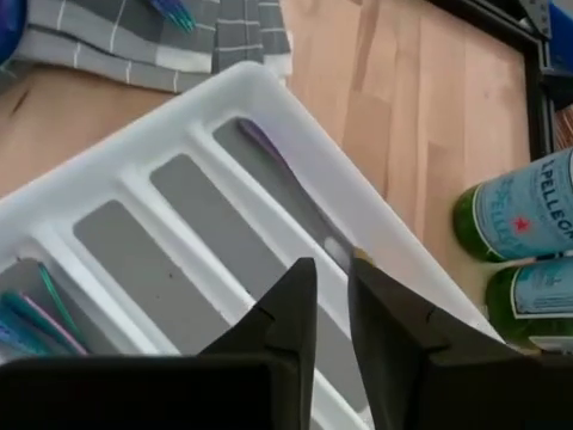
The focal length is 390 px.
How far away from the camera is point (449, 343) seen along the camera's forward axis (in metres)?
0.060

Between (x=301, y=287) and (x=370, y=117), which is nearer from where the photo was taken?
(x=301, y=287)

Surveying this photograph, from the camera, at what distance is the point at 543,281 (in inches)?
12.73

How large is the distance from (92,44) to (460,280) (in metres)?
0.376

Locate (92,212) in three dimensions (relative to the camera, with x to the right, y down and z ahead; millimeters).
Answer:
(-133, -2, 267)

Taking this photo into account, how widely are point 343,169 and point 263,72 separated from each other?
0.095 meters

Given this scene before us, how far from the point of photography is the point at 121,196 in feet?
0.907

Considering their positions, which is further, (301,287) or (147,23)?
(147,23)

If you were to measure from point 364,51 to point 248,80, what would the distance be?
186 mm

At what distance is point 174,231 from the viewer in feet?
0.916

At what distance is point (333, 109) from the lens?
37.9 centimetres

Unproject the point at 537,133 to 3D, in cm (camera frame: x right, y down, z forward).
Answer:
(31.1, -10.1, 46.5)

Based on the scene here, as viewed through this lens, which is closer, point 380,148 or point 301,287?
point 301,287

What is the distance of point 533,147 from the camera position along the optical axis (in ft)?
1.525

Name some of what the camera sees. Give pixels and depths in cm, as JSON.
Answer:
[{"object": "white divided tray", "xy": [153, 120], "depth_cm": 25.7}, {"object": "slim purplish utensil", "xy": [258, 135], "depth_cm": 32.5}]

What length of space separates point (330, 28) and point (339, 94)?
0.271 ft

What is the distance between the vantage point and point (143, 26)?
29.8 centimetres

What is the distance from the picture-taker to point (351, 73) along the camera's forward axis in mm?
403
